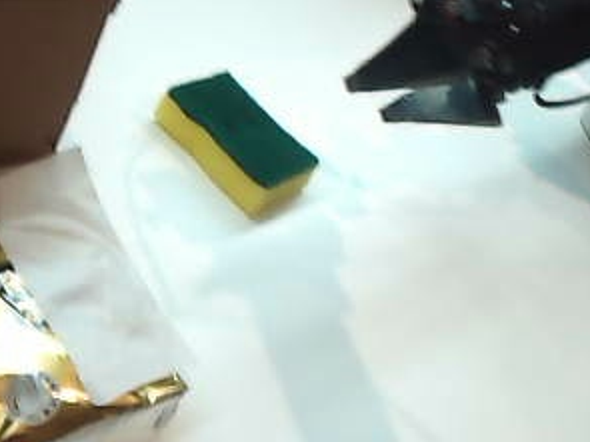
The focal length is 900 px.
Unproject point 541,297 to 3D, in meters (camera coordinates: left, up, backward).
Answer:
(-0.196, -0.061, -0.725)

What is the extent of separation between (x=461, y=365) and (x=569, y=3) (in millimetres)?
244

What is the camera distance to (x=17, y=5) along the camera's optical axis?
0.368m

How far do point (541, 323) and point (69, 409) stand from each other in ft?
1.404

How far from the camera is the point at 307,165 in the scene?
642 millimetres

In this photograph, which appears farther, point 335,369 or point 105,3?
point 335,369

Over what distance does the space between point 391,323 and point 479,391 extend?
0.241ft

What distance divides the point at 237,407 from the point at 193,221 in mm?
140

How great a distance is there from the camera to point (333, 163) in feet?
2.342

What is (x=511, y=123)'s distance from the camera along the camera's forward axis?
36.23 inches

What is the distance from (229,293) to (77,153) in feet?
0.463

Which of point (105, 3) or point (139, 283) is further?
point (139, 283)

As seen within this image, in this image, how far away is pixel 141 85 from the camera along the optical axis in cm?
66.4

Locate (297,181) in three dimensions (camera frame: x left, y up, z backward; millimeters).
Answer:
(-1, 28, -638)

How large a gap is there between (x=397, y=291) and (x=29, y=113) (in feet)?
1.011

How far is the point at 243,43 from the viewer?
0.776m

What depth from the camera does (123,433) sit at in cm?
41.3

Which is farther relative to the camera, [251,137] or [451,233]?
[451,233]

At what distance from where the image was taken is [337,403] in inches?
21.13

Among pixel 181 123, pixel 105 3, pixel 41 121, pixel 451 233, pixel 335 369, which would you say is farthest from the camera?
pixel 451 233

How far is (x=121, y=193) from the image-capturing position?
0.573m

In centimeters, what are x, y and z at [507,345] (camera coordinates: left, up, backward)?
(-15.3, -9.0, -65.7)

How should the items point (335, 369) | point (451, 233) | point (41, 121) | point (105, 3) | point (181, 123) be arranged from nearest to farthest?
1. point (105, 3)
2. point (41, 121)
3. point (335, 369)
4. point (181, 123)
5. point (451, 233)
